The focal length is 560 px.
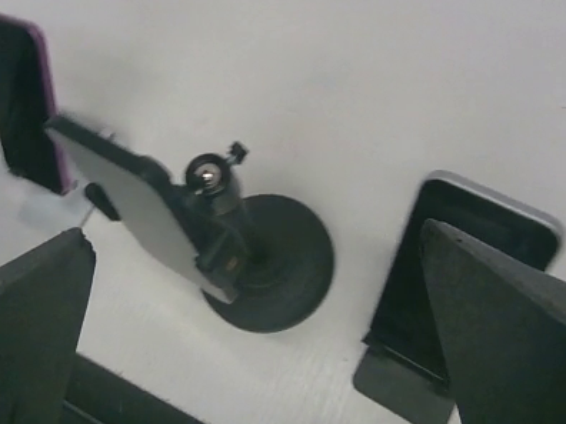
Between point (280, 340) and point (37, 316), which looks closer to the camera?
point (37, 316)

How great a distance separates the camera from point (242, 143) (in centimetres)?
50.3

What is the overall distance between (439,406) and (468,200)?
0.593 ft

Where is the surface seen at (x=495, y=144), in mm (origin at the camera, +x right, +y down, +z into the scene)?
(176, -56, 466)

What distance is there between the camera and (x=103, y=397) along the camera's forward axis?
17.18 inches

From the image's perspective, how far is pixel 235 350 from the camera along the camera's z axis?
1.426 feet

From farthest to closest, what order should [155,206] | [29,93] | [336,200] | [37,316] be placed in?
[336,200], [29,93], [155,206], [37,316]

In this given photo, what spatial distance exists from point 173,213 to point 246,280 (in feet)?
0.706

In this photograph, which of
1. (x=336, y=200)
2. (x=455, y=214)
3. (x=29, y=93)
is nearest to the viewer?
(x=455, y=214)

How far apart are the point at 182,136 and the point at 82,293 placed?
387mm

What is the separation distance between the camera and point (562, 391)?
0.084 metres

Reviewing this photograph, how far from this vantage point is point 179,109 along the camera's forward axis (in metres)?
0.527

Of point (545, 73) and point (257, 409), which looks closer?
point (257, 409)

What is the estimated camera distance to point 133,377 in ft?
1.441

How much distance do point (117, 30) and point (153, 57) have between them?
0.202 feet

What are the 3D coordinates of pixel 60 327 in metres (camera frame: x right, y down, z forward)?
(-0.050, 0.026, 0.126)

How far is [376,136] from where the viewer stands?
19.09 inches

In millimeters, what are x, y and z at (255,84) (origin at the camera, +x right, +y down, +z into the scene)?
(-27, -122, 525)

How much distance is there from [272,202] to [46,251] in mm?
349

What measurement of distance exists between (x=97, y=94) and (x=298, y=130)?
21.2 cm

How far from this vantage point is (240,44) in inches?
21.47

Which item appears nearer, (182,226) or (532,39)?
(182,226)

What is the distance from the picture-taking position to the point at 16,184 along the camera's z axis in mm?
524
